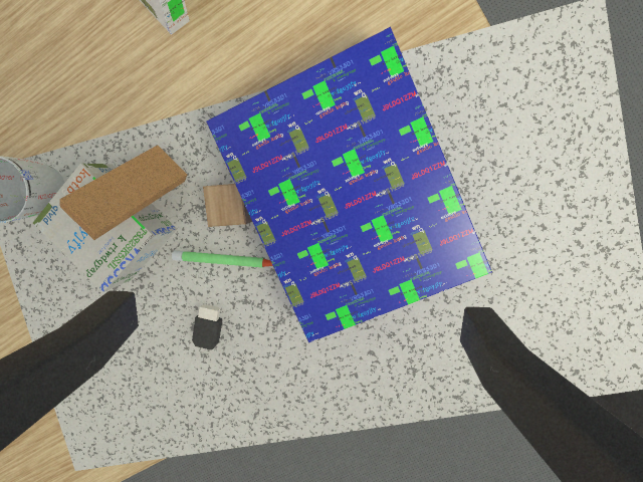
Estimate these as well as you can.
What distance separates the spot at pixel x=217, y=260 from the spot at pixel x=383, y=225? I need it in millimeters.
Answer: 193
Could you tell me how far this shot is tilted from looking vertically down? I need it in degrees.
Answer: 12
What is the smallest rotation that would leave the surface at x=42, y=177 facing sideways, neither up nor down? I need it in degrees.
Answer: 6
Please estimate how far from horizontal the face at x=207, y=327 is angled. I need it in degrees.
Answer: 0
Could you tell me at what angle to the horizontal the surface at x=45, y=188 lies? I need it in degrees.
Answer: 84
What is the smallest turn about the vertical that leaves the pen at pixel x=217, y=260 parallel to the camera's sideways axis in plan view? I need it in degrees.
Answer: 3
